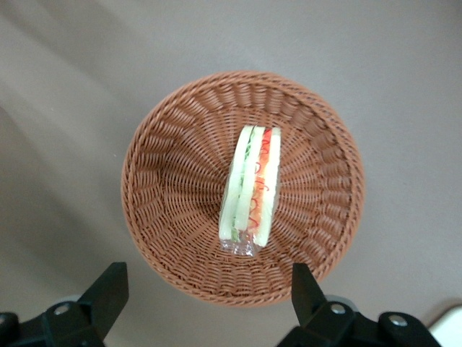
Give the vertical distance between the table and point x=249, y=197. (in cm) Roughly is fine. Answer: 10
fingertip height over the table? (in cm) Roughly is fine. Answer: 23
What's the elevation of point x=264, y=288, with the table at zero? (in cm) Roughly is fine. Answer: 4
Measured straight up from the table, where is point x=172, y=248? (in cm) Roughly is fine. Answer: 3
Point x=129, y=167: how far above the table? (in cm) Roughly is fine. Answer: 5
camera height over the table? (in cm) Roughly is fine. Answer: 38
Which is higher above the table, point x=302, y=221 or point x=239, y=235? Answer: point x=239, y=235
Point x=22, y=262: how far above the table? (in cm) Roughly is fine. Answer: 0
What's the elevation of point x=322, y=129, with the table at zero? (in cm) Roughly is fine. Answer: 4
